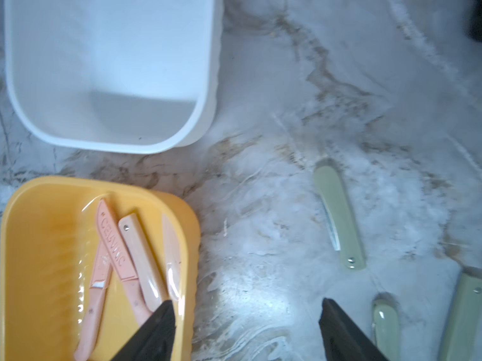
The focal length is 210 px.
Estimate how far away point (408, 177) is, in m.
0.20
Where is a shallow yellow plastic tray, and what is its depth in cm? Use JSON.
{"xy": [37, 264], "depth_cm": 20.6}
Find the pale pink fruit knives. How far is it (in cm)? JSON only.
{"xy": [112, 244], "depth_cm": 22.5}
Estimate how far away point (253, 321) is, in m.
0.23
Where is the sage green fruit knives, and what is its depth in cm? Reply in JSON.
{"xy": [339, 218], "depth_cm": 20.0}
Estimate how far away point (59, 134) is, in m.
0.17
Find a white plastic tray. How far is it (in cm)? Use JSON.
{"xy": [97, 65], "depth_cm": 22.7}
